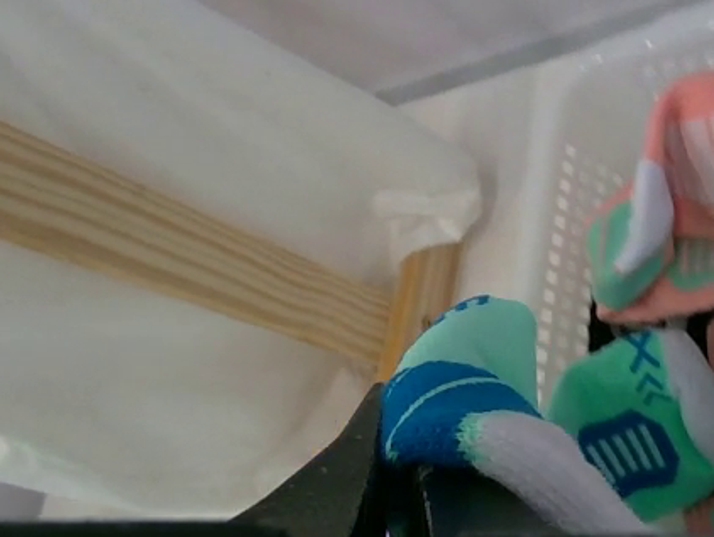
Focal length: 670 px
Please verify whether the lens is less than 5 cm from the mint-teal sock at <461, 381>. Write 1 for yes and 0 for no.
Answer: 0
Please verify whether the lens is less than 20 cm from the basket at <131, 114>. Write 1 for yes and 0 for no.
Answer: 0
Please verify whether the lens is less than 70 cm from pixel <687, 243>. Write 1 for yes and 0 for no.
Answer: 1
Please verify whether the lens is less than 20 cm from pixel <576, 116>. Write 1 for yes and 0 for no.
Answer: 0
